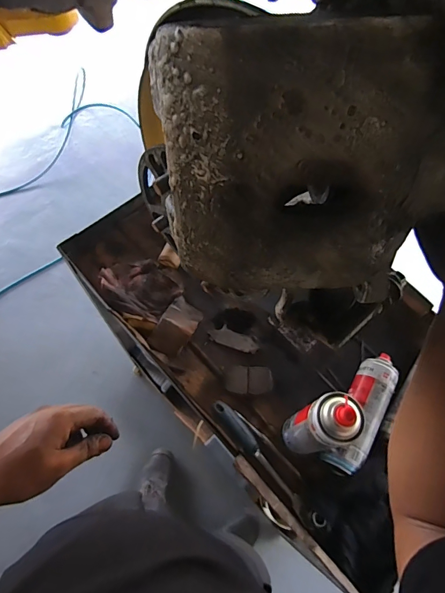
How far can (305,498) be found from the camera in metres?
0.599

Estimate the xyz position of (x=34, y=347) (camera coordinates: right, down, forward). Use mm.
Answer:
(-755, 203, 1535)

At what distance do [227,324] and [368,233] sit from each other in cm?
59.4

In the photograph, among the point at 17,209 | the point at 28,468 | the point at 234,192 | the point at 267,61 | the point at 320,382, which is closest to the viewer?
the point at 267,61

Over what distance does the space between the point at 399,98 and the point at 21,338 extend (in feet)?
5.487

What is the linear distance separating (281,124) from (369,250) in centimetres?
6.5

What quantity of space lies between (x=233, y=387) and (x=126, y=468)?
0.899 m

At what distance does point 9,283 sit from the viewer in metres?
1.652

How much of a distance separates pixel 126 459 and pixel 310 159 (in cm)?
143.1

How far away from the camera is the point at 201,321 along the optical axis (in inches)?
29.10

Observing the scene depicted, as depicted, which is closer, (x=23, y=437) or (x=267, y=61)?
(x=267, y=61)

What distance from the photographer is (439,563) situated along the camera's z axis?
298 millimetres

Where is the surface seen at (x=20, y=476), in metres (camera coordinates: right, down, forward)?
(-0.185, 0.165, 0.350)

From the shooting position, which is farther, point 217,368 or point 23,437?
point 217,368

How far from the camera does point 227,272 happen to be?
0.172 m

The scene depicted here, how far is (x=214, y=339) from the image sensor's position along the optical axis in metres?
0.727

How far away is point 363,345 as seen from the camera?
2.371 feet

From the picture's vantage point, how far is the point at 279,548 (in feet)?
3.899

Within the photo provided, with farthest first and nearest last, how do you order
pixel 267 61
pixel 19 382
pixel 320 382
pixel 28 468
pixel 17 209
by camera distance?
pixel 17 209 > pixel 19 382 > pixel 320 382 > pixel 28 468 > pixel 267 61

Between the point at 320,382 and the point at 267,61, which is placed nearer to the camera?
the point at 267,61

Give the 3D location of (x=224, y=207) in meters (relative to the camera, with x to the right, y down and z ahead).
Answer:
(0.001, -0.034, 0.146)

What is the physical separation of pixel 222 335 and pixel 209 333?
2.4 cm

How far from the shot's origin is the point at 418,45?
4.59 inches
